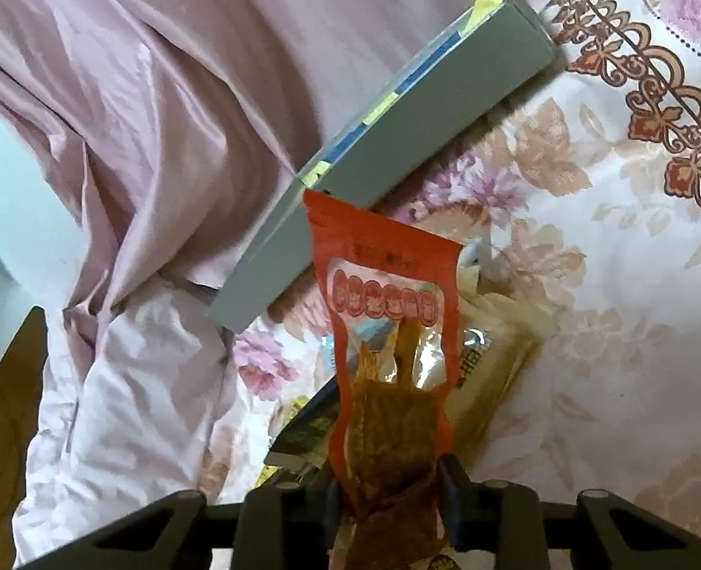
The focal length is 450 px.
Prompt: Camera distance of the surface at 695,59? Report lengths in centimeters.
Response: Around 14.7 centimeters

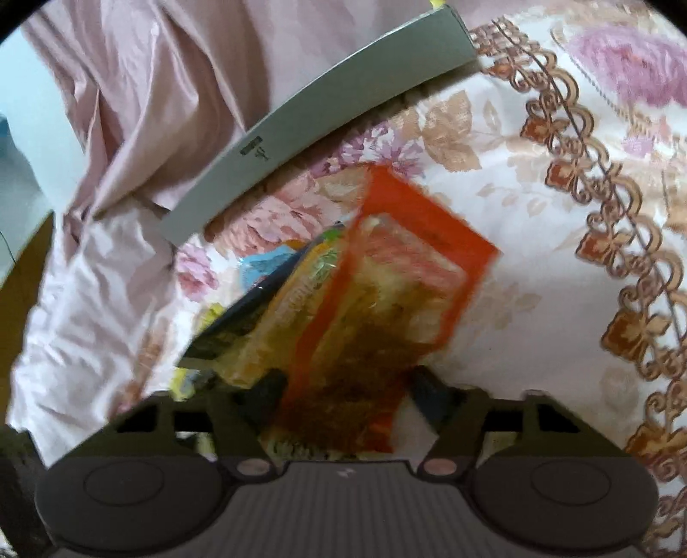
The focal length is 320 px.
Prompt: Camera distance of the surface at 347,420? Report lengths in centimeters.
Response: Around 12.8 centimeters

